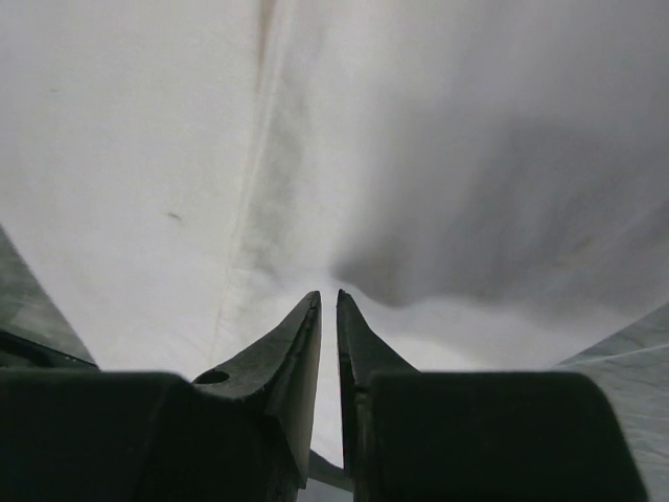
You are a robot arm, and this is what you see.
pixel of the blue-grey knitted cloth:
Not in the image
the spot at column 240, row 104 or the spot at column 145, row 221 farther away:
The spot at column 145, row 221
distance from camera to the cream cloth at column 418, row 126:
10.2cm
